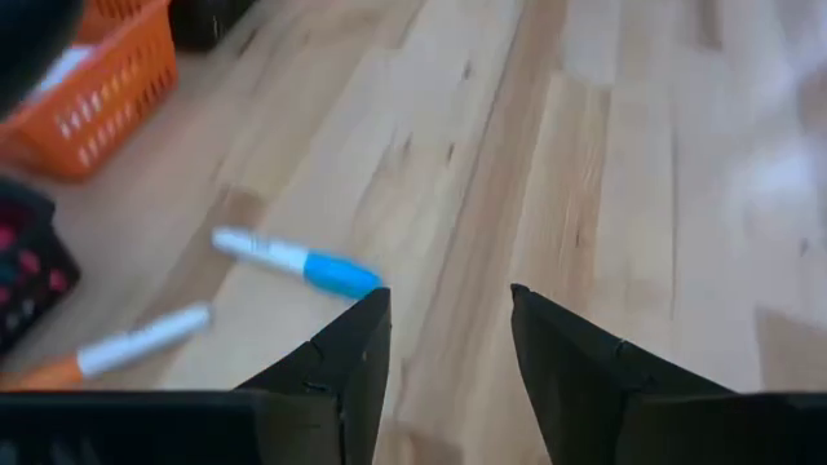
Lining up with the orange-and-white marker seen at [116, 349] — what's the left/right and up/down move for the gripper? Report lengths in centimeters. Number only. Use signs: + is right and down.
Answer:
[-14.2, 5.3]
How far ahead, along the approach direction, is the orange-and-white marker seen at [116, 349] from the gripper fingers? Report lengths in centimeters. Number only.
Answer:
5.7
how far left or right do the fingers have to go to be in line with the blue-and-white marker seen at [300, 264]
Report lengths in centimeters. Number only. Count right as positive.
Answer:
-6.7
How far must the end effector move forward until its tips are level with the blue-and-white marker seen at [300, 264]? Report lengths in centimeters. Number only.
Answer:
9.1
